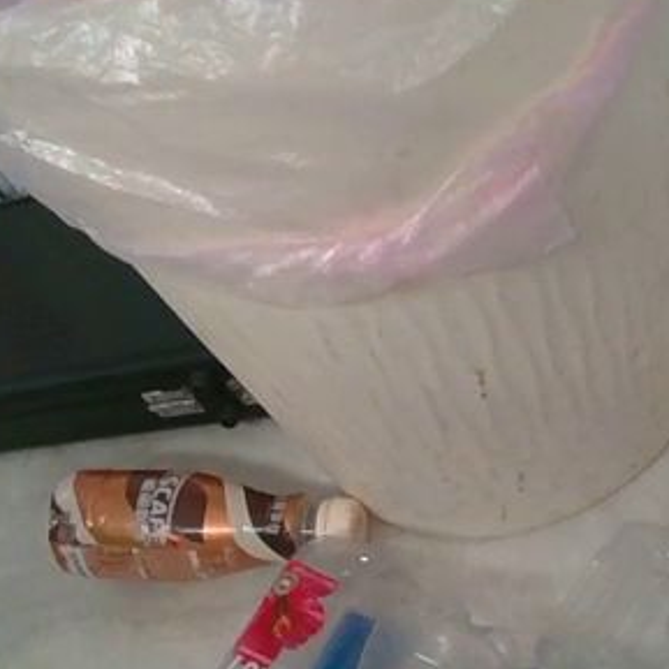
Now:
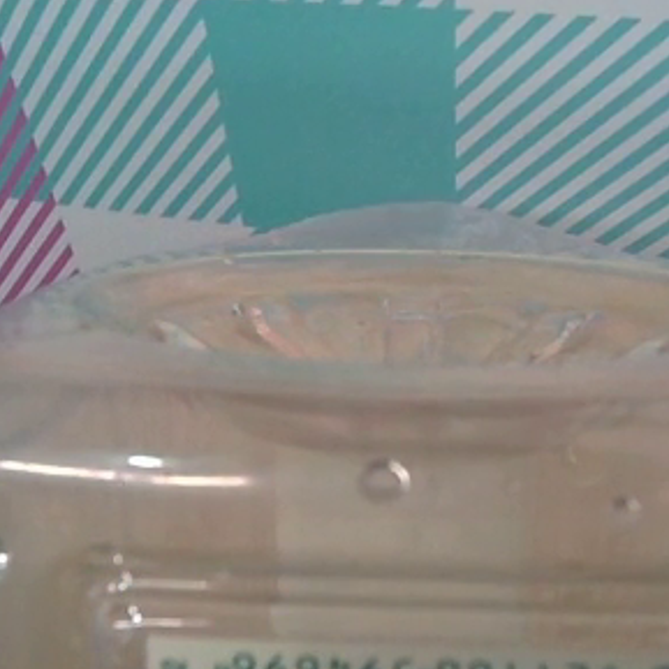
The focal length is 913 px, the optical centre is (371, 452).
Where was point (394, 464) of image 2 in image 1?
out of view
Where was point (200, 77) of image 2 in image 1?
out of view
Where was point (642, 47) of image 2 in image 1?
out of view
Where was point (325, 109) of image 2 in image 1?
out of view
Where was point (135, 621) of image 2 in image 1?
out of view
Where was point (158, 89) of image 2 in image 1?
out of view
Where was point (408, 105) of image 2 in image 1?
out of view
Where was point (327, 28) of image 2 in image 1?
out of view
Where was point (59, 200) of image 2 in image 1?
out of view
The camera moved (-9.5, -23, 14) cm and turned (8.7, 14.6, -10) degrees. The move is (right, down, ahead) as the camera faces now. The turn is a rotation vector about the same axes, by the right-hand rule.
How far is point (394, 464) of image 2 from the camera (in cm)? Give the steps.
Same point in image 1: out of view, so can't triangulate
Estimated depth ≈ 5.5 cm
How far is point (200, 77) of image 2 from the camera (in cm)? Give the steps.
Same point in image 1: out of view, so can't triangulate
Estimated depth ≈ 32.1 cm
